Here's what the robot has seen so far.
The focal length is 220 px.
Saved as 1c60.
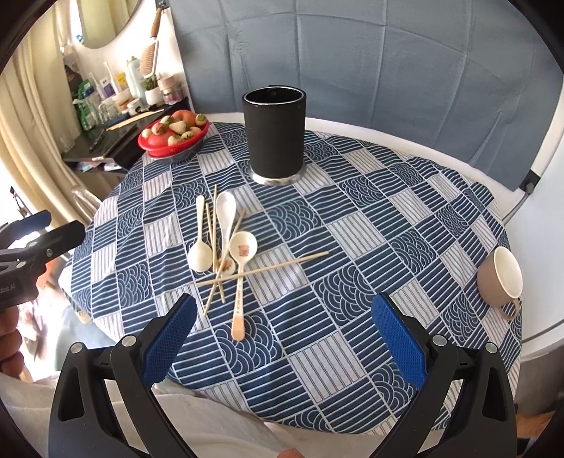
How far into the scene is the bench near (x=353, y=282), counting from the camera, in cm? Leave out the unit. 28.8
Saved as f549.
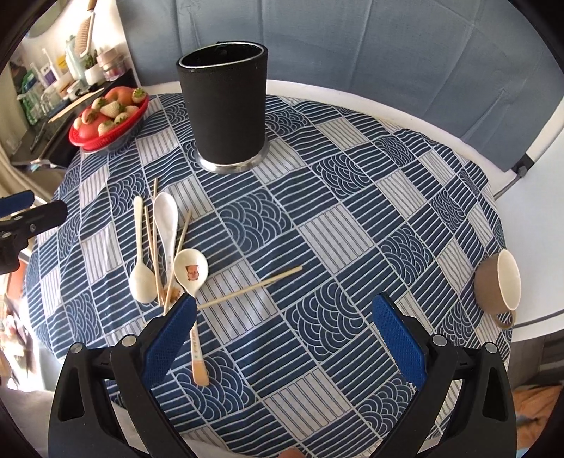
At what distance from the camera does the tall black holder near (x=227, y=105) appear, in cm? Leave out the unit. 20.0
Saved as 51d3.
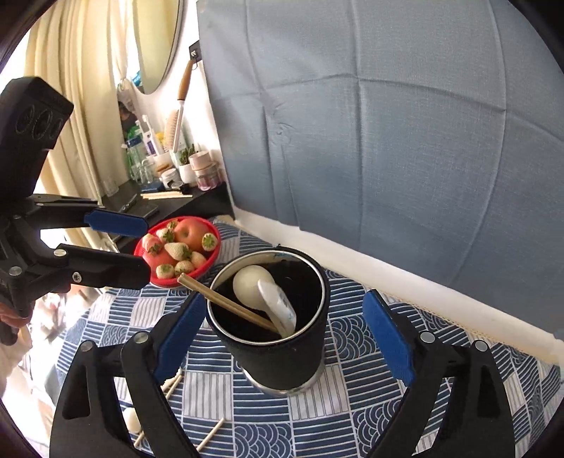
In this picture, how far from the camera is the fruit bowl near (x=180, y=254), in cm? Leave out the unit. 33.8
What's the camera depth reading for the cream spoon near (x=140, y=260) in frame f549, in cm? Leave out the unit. 22.5
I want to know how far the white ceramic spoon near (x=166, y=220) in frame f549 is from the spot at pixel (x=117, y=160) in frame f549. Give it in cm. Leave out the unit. 20.3
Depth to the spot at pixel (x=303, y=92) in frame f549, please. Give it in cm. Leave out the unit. 41.3
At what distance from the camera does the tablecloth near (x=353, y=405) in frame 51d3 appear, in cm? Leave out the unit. 19.7
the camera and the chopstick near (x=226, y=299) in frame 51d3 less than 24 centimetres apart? yep
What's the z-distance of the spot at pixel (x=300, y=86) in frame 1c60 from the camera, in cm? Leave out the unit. 47.7
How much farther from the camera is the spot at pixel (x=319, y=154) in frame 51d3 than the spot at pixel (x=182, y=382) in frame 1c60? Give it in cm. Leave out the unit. 13.0
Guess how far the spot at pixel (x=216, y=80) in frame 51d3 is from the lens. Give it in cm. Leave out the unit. 39.2
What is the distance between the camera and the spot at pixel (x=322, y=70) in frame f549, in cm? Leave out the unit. 36.4
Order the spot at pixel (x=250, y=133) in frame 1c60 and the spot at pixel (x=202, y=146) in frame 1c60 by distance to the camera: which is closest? spot at pixel (x=250, y=133) in frame 1c60
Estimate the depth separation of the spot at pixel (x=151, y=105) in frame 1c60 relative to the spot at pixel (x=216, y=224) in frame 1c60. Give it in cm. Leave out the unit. 19.3
